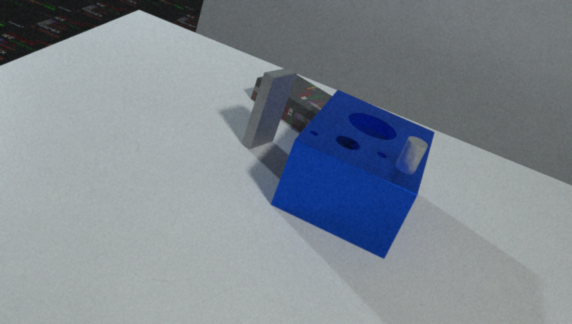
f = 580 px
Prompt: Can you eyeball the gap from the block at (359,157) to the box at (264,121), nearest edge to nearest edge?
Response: 3.5cm.

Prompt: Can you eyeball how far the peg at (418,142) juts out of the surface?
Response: 2.4cm.

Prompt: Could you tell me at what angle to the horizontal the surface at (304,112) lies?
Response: 89°.

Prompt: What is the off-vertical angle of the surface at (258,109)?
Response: 0°.

